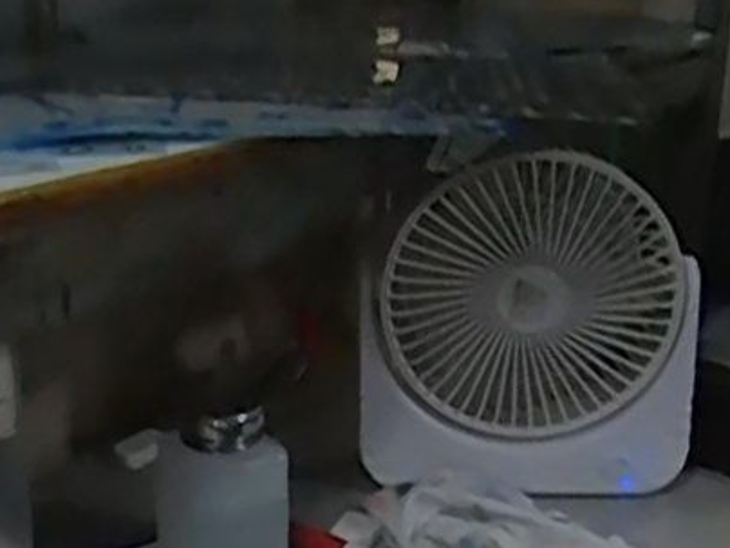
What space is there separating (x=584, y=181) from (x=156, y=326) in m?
0.322

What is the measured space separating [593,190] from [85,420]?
0.368 metres

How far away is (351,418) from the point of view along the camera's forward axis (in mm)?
668

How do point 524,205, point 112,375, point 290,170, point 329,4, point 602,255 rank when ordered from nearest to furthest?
1. point 290,170
2. point 524,205
3. point 602,255
4. point 112,375
5. point 329,4

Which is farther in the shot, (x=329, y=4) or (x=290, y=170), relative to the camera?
(x=329, y=4)

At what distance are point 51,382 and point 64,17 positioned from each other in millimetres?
228

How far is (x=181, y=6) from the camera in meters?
0.722

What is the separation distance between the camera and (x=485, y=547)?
1.799ft

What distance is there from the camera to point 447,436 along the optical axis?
65.7cm

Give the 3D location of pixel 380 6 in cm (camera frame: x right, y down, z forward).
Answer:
(1.2, -20.9, 88.0)

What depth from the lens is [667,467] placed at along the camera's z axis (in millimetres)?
665

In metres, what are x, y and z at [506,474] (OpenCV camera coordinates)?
(0.083, 0.118, 0.664)

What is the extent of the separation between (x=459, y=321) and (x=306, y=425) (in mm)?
121

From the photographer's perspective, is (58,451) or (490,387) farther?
(58,451)

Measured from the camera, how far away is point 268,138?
1.289 feet

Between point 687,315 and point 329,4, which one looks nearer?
point 687,315

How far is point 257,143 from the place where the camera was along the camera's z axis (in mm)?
395

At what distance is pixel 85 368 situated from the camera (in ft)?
2.409

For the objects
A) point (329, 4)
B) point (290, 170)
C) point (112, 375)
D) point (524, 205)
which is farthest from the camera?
point (329, 4)

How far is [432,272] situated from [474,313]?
0.119 feet

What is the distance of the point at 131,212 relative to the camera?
362mm

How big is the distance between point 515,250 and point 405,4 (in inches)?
12.71

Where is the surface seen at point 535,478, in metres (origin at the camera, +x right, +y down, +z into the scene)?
(0.101, 0.121, 0.669)
